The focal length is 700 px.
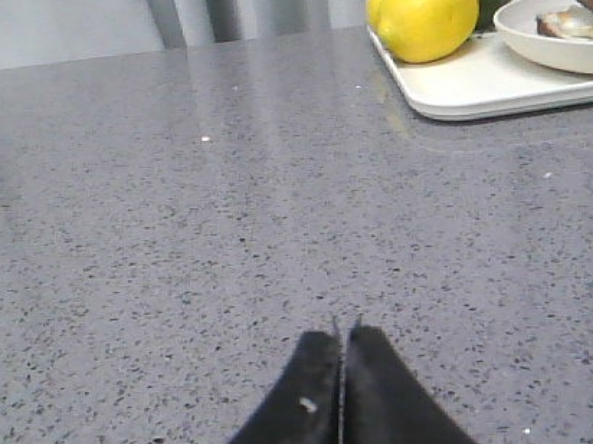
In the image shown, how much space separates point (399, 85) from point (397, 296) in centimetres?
23.3

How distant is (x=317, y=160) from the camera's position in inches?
15.27

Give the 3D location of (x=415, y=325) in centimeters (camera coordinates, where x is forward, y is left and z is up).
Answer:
(24.1, -4.1, -3.6)

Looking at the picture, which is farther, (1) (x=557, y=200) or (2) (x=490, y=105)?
(2) (x=490, y=105)

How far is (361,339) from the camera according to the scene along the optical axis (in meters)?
0.111

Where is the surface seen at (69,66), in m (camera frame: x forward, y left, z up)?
(0.670, 0.210, 0.145)

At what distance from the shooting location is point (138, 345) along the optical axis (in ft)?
0.842

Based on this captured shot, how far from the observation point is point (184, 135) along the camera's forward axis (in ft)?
1.497

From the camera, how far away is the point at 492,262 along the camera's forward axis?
0.877 ft

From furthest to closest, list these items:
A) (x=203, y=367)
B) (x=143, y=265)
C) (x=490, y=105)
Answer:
(x=490, y=105)
(x=143, y=265)
(x=203, y=367)

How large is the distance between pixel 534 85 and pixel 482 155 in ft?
0.378

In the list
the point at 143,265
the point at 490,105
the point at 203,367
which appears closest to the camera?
the point at 203,367

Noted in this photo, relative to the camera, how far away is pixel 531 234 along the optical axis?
0.921 feet

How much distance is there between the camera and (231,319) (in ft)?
0.861

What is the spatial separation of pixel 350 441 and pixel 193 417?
123mm

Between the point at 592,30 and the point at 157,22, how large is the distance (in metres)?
0.417

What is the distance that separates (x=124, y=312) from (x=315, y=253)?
0.260 feet

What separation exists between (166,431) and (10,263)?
15.2 centimetres

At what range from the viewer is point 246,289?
0.915ft

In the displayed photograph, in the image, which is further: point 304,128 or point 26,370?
point 304,128

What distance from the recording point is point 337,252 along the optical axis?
11.55 inches

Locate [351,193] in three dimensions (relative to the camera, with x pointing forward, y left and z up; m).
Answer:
(0.342, -0.027, 0.014)
